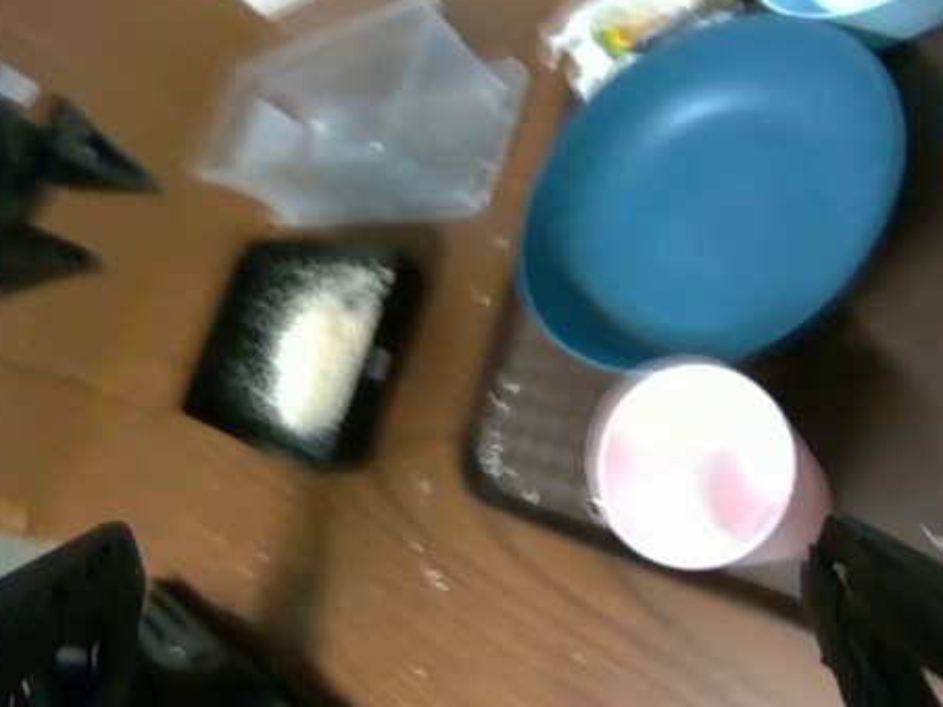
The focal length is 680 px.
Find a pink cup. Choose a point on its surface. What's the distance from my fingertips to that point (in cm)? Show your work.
Where the fingertips would meet: at (461, 577), depth ≈ 9.5 cm
Pink cup: at (708, 480), depth ≈ 29.6 cm
Forward = object depth - fingertip depth = 29.6 - 9.5 = 20.1 cm
Right of the fingertips ≈ 10.8 cm
Down from the fingertips ≈ 3.2 cm
Distance = √(forward² + right² + down²) = √(20.1² + 10.8² + 3.2²) = 23.0 cm
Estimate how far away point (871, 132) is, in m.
0.305
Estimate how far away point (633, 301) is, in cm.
39.0
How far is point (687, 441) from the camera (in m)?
0.289
